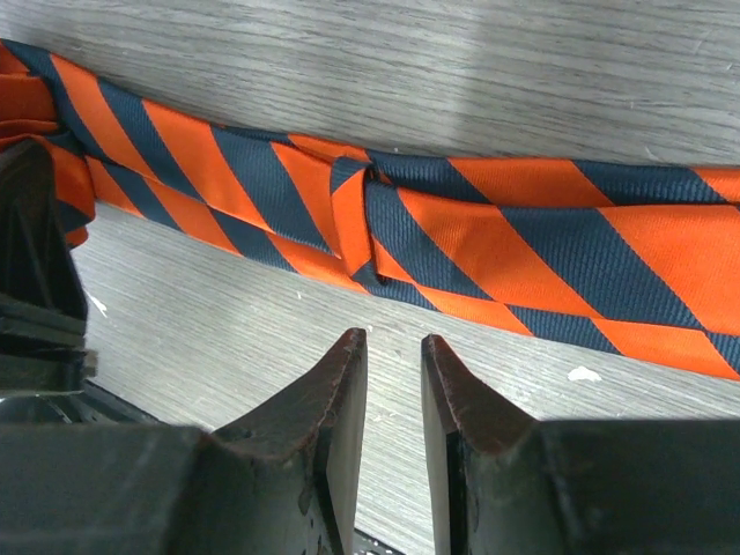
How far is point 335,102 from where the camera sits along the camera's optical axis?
15.6 cm

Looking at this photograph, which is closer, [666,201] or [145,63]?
[666,201]

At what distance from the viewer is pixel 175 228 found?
0.711 feet

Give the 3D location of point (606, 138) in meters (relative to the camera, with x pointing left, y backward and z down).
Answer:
(-0.060, -0.123, -0.035)

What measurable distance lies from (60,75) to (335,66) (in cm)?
12.1

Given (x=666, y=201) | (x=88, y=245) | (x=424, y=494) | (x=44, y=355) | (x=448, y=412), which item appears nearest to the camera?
(x=448, y=412)

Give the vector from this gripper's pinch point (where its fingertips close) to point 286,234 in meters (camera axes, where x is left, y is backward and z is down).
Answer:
(0.036, -0.033, -0.035)

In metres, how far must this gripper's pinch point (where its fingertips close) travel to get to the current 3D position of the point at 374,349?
0.06

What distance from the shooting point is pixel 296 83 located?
160mm

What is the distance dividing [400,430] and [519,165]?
14.5 cm

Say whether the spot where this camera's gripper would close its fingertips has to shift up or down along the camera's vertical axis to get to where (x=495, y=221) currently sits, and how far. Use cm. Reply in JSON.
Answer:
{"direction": "up", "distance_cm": 3.5}

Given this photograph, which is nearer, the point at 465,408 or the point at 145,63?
the point at 465,408

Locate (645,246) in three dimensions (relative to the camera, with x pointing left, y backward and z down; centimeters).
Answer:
(-7.0, -12.2, -0.8)

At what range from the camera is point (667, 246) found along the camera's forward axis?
120 millimetres

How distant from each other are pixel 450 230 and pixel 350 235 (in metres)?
0.03

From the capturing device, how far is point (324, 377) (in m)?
0.10

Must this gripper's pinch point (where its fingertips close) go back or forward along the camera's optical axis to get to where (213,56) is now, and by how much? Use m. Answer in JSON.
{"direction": "forward", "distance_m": 0.021}

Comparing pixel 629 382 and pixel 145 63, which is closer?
pixel 629 382

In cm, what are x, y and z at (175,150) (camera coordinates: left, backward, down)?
(7.1, -18.9, -4.7)

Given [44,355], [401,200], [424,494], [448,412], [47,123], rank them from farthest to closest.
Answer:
[424,494] → [47,123] → [44,355] → [401,200] → [448,412]

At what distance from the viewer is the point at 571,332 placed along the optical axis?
146 mm

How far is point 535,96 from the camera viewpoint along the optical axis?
126 mm

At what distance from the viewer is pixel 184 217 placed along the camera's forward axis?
210 millimetres

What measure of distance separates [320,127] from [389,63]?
0.110 ft

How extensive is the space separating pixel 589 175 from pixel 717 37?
0.128 ft

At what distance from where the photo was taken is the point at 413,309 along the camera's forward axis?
187 mm

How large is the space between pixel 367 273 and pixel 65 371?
109 mm
